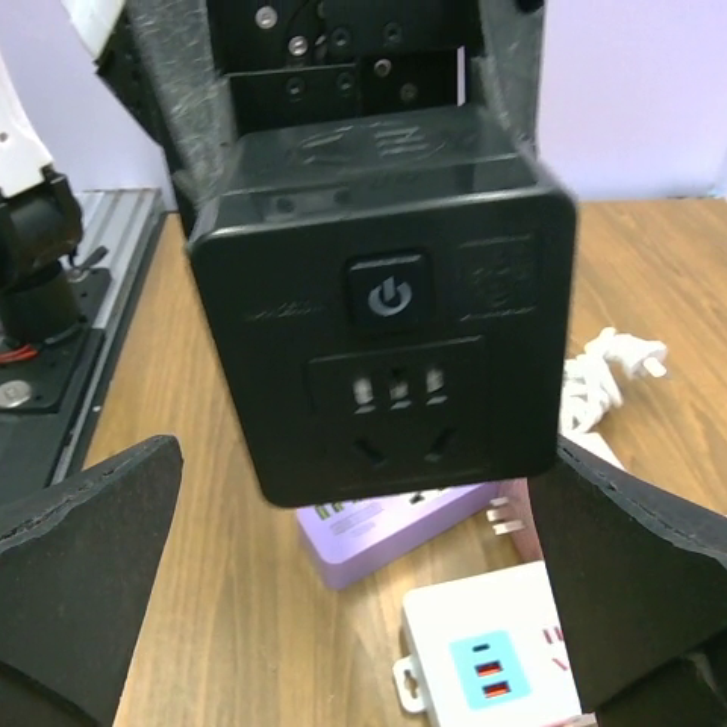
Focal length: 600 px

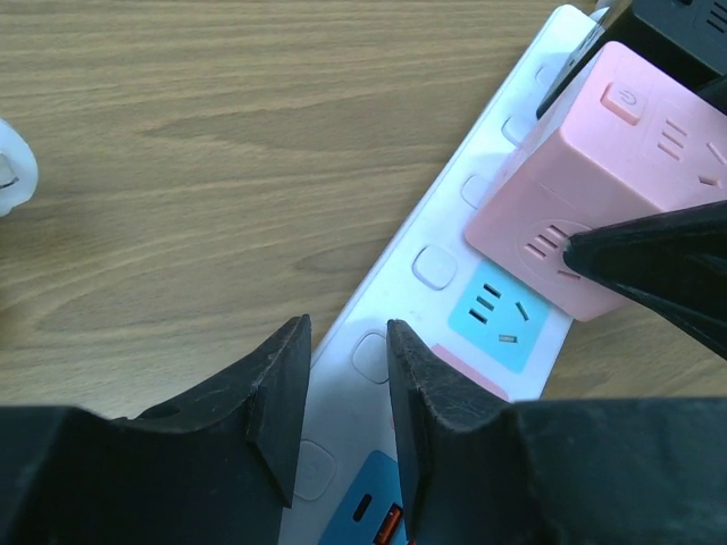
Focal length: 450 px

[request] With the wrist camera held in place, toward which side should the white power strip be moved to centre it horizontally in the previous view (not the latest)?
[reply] left
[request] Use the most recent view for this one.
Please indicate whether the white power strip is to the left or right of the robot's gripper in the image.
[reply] right
